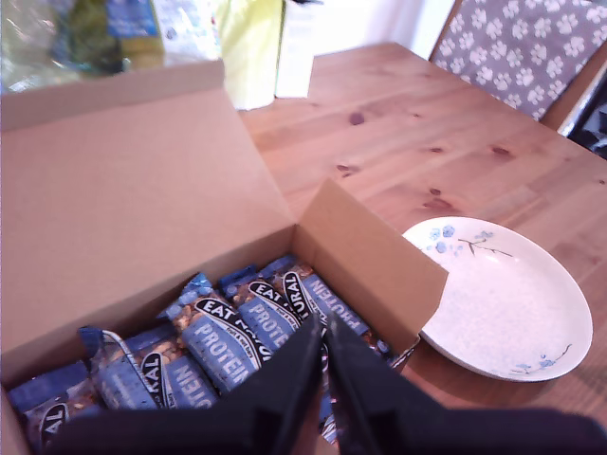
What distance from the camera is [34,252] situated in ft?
0.90

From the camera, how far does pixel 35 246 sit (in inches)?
10.89

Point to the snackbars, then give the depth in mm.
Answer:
(238, 332), 294 mm

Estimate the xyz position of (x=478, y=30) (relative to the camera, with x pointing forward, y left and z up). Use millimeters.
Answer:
(894, -349, 419)

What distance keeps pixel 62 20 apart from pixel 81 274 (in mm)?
358

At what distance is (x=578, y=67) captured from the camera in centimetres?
76.9

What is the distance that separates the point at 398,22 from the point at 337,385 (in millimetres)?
990

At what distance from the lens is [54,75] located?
1.649 ft

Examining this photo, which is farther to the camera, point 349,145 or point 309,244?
point 349,145

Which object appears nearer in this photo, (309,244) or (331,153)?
(309,244)

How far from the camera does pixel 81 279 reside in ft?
0.93

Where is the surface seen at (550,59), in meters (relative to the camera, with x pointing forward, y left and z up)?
(0.802, -0.447, 0.323)

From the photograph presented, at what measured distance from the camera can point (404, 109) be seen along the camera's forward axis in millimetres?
735

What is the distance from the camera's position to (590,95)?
800 mm

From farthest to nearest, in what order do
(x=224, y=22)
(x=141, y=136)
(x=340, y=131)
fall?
1. (x=340, y=131)
2. (x=224, y=22)
3. (x=141, y=136)

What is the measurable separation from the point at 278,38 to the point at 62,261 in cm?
47.7

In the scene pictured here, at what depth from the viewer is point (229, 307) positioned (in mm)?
311

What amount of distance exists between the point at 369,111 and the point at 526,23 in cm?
38.8
